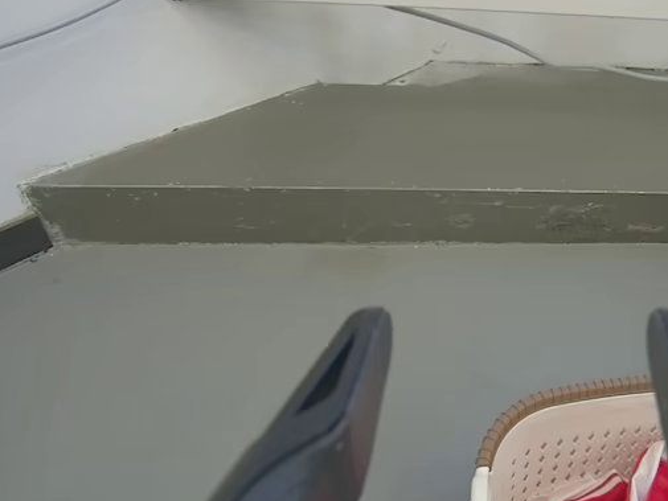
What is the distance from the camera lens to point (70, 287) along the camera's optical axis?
0.75 meters

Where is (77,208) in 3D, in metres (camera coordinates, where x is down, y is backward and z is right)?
(-0.044, -0.773, -0.266)

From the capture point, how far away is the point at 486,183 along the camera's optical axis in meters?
0.71

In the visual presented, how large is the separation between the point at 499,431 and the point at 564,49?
72.3 centimetres

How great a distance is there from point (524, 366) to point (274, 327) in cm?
25.4

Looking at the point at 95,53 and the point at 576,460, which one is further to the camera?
the point at 95,53

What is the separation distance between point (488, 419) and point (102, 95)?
1.716 ft

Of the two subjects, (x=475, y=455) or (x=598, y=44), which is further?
(x=598, y=44)

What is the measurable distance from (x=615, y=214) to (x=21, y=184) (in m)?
0.64

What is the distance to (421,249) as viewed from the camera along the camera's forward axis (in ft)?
2.45

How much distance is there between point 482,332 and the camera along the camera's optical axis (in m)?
0.64

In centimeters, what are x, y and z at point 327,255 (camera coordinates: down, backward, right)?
(0.6, -75.4, -0.5)

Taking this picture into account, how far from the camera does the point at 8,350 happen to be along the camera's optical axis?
27.07 inches

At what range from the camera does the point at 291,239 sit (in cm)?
77.0

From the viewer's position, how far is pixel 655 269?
687 mm

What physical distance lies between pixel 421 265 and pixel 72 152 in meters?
0.39

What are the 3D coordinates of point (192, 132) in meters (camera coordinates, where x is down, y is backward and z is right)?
(-0.137, -0.828, -0.159)

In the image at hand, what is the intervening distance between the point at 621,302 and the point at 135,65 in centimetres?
57.8

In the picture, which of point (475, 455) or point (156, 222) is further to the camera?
point (156, 222)

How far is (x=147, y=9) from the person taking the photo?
29.06 inches

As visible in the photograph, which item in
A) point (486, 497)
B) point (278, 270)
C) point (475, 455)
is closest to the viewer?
point (486, 497)

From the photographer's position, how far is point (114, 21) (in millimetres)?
725

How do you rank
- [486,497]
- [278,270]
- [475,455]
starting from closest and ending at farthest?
[486,497]
[475,455]
[278,270]
